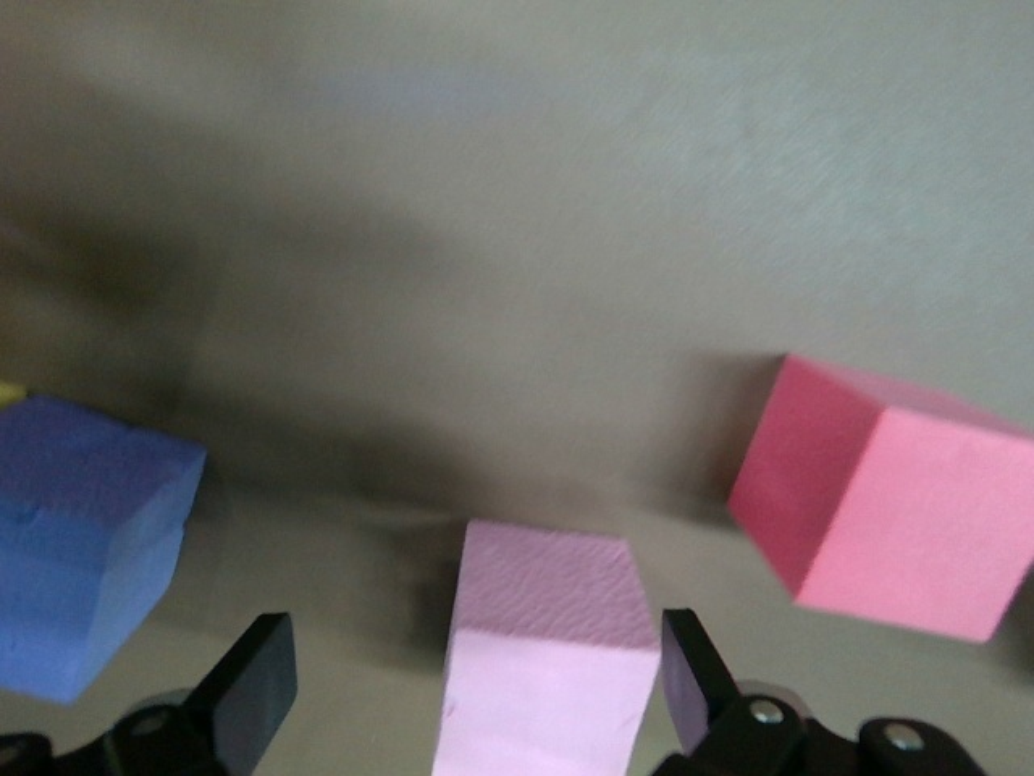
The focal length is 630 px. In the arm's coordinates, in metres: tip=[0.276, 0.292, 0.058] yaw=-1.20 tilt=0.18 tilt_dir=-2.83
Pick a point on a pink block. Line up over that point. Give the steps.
Pink block: pixel (550, 663)
Where the gripper would land: (490, 504)
Offset right in the image: about 0.019 m
Offset up in the image: about -0.017 m
Image right, in the arm's axes = (cos(yaw), sin(yaw)) = (cos(-1.20), sin(-1.20)) = (0.362, -0.932)
Image up, in the arm's axes = (-sin(yaw), cos(yaw)) = (0.932, 0.362)
Move = offset right * image right + offset up * image up = 0.019 * (0.362, -0.932) + (-0.017) * (0.932, 0.362) = (-0.009, -0.024) m
Target = tip + move = (0.276, 0.292) + (-0.009, -0.024) = (0.267, 0.268) m
Length of the move = sqrt((-0.009)^2 + (-0.024)^2) = 0.026 m
Lined up before moving (within 0.02 m)? 0.026 >= 0.02, so no
